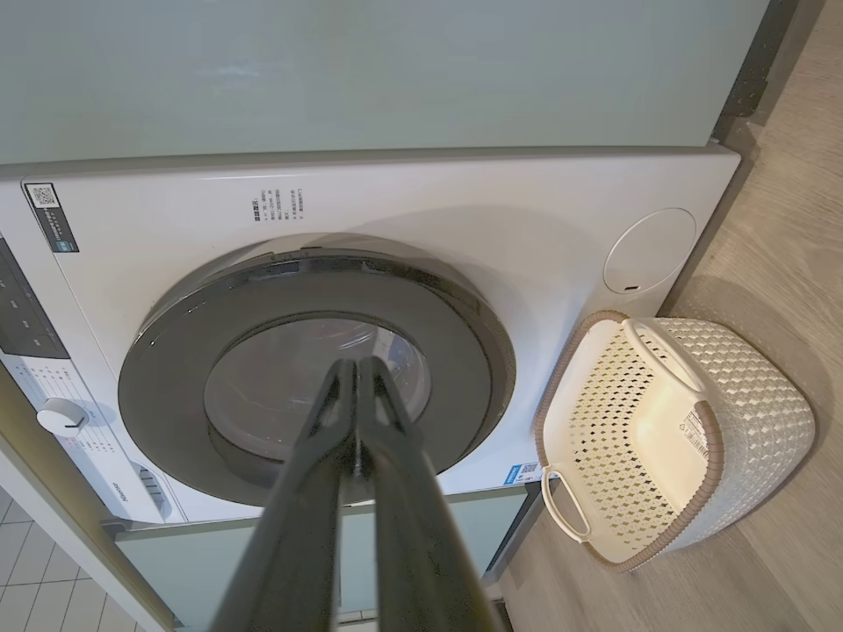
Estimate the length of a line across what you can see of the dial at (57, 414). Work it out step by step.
True span ≈ 4.7 cm
Opposite edges: (42, 407), (81, 427)
Span in pixels = √((81 − 42)² + (427 − 407)²) = 44 px
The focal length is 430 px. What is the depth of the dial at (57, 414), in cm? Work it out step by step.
Distance from the camera = focal length × true span / span in pixels = 430 × 4.7 / 44 = 45.9 cm
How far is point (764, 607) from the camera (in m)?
0.43
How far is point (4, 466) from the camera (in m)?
0.50
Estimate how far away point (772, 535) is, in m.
0.43
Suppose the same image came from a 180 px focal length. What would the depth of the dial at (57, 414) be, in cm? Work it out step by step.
Distance from the camera = focal length × true span / span in pixels = 180 × 4.7 / 44 = 19.2 cm
